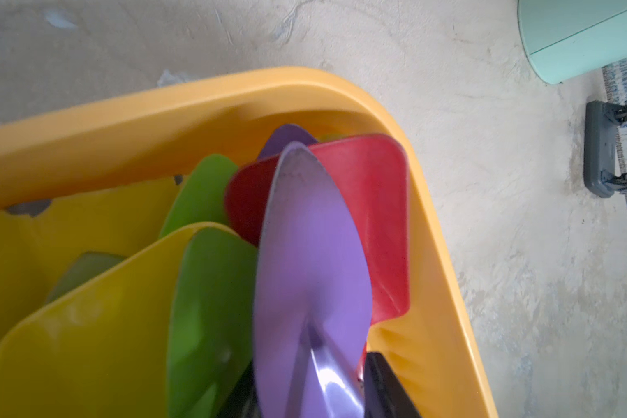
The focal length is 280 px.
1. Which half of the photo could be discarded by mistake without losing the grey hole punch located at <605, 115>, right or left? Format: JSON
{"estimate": "left"}
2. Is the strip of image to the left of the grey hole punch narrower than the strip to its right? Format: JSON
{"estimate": "no"}
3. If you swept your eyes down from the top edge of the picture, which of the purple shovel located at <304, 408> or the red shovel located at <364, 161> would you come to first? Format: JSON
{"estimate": "the red shovel"}
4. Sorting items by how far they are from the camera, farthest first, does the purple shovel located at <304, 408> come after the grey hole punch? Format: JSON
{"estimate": "yes"}
